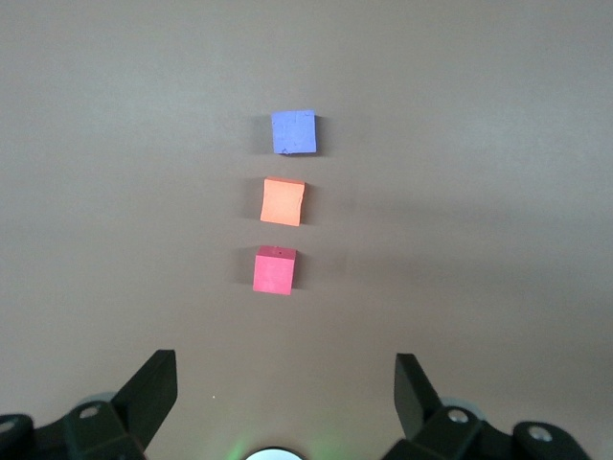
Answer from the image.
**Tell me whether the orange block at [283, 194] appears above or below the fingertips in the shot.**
Above.

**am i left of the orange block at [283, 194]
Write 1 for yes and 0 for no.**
0

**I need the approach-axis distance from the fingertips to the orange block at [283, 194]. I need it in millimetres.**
399 millimetres.

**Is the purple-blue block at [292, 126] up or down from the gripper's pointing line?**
Up.

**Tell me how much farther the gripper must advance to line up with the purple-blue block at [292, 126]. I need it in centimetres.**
38.5 centimetres.

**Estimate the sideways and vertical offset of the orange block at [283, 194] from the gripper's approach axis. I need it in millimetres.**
Left by 28 millimetres; up by 87 millimetres.

